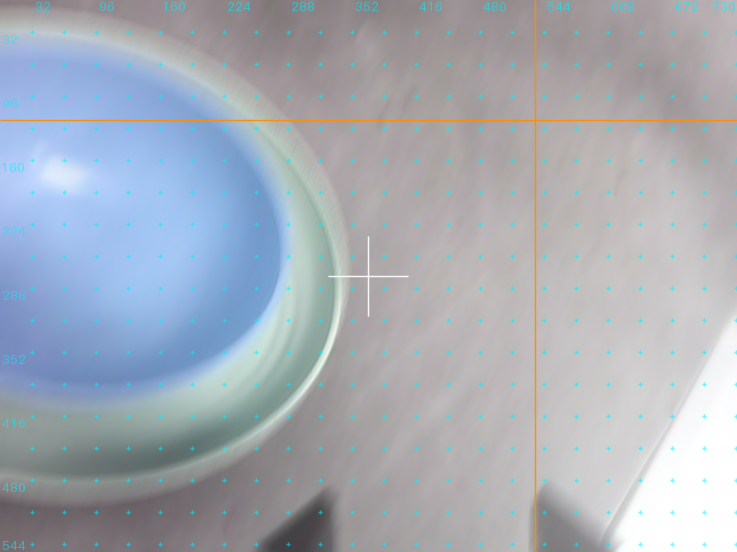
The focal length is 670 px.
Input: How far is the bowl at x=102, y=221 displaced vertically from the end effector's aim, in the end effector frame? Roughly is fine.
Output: up: 26mm
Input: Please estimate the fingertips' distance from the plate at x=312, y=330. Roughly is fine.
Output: 174mm
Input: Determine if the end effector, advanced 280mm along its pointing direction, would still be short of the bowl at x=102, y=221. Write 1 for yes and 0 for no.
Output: 0
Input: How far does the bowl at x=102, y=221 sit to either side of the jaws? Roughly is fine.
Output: left: 137mm
